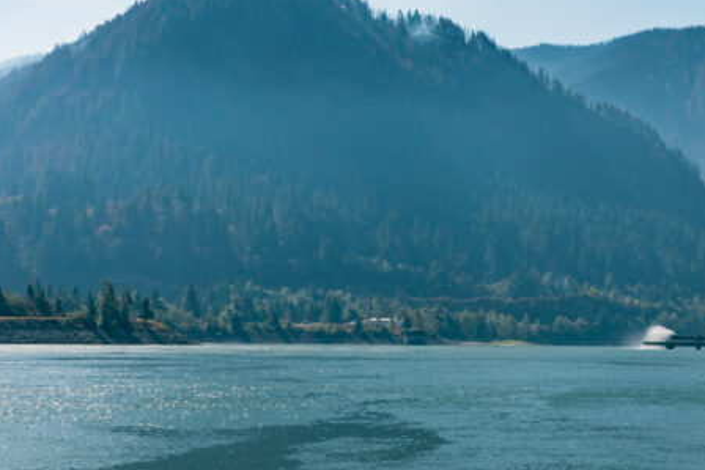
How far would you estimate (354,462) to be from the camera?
64.7m

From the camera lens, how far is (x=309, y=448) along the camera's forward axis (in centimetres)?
7358

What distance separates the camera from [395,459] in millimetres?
65595

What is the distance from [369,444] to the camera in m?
75.3

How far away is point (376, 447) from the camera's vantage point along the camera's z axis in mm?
73093

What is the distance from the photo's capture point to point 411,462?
209 feet
